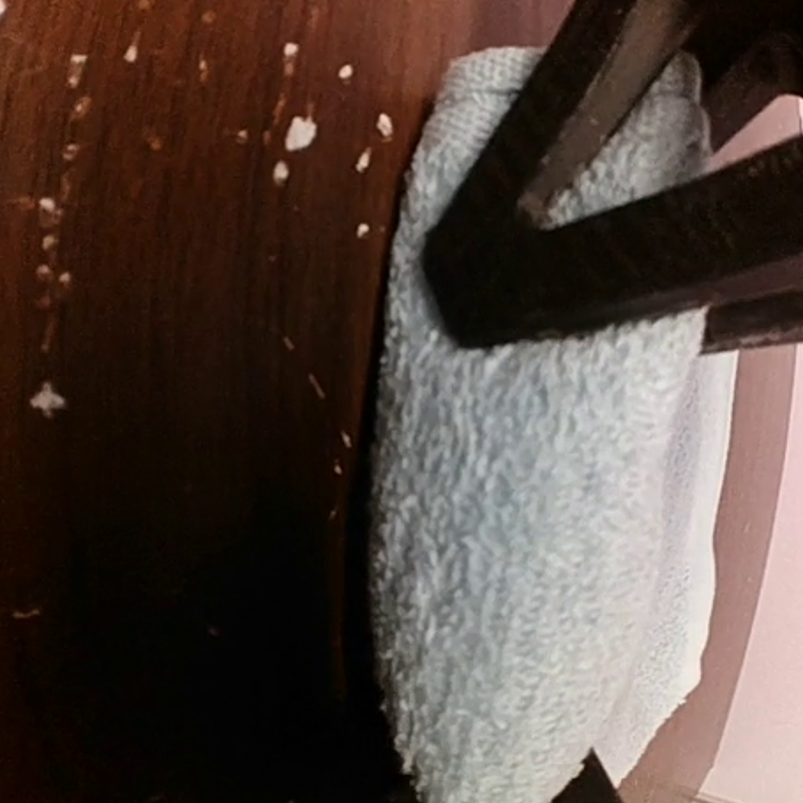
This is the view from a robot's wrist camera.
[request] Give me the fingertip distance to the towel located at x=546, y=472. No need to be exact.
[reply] I estimate 6 centimeters.
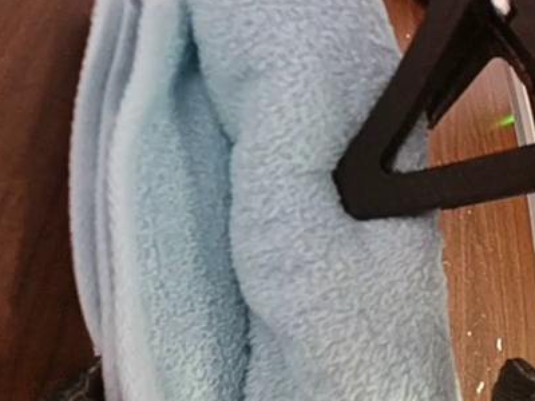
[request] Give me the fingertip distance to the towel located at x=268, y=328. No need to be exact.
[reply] I estimate 2 centimeters.
